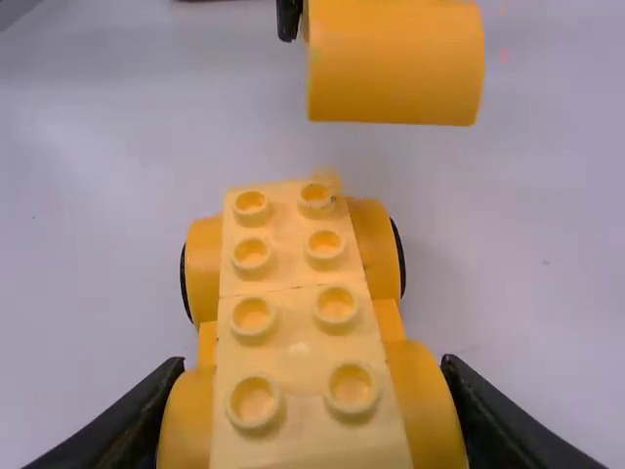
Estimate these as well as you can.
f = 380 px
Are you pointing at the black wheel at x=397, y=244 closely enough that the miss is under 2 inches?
Yes
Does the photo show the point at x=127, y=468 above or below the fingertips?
In the photo, the point at x=127, y=468 is below the fingertips.
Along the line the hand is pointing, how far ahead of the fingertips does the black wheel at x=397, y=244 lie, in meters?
Around 0.03 meters forward.
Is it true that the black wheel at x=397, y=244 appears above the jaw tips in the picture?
Yes.
